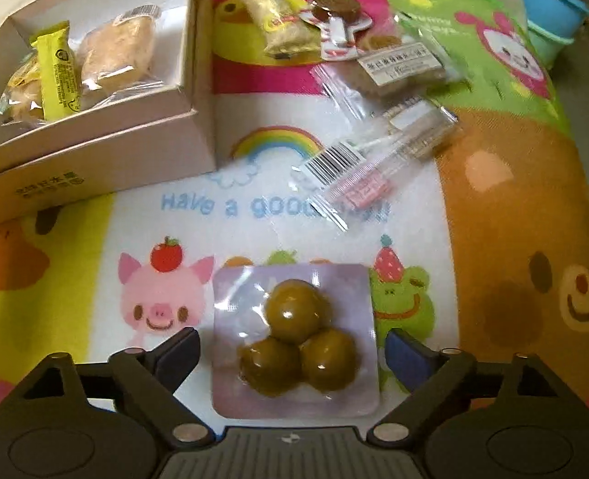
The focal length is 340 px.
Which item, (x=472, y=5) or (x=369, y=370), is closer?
(x=369, y=370)

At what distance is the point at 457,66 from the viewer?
8.13 inches

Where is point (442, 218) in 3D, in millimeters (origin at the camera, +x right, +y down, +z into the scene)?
(83, -12, 178)

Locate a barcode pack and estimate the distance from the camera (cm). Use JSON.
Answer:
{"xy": [359, 167], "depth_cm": 18.6}

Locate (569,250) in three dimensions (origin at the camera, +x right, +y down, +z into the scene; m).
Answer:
(0.177, 0.005, 0.166)

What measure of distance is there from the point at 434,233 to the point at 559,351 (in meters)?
0.106

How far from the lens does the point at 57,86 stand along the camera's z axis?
167 mm

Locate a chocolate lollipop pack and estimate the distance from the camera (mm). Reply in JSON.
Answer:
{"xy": [336, 16], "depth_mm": 223}

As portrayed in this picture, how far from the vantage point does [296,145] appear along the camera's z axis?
194 millimetres

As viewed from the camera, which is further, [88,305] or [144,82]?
[144,82]

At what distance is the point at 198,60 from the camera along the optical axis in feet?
0.540

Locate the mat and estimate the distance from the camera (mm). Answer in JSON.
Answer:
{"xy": [57, 263], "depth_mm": 169}

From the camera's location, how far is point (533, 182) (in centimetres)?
18.3

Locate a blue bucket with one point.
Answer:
[551,21]

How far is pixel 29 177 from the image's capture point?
5.75 inches

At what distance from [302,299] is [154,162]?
0.334 ft

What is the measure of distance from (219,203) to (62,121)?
94mm

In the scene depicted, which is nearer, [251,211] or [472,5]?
[251,211]

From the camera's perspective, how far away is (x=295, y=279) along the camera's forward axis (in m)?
0.159

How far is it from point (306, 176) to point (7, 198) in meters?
0.188

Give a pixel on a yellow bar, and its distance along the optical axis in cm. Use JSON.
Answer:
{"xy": [281, 25], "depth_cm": 20.6}

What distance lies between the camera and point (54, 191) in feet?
0.546
